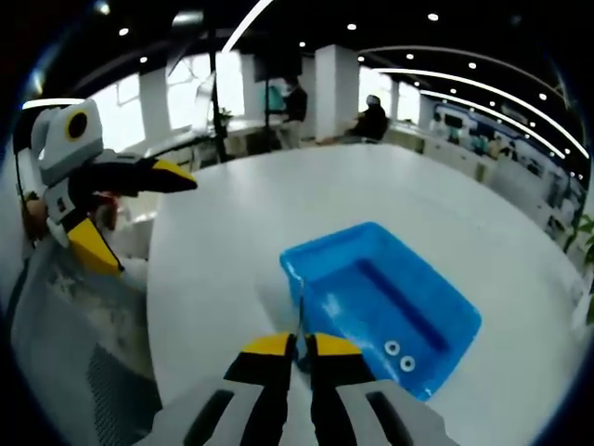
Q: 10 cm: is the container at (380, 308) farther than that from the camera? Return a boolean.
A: true
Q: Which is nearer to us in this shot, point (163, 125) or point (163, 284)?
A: point (163, 284)
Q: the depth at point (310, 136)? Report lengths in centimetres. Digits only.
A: 377.3
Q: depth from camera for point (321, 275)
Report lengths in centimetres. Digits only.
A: 21.7
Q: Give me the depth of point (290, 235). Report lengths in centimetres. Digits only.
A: 28.9
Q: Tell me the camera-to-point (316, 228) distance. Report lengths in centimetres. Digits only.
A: 30.4
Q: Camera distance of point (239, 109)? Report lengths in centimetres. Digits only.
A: 303.7
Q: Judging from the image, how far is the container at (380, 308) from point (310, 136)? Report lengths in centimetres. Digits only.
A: 421.0
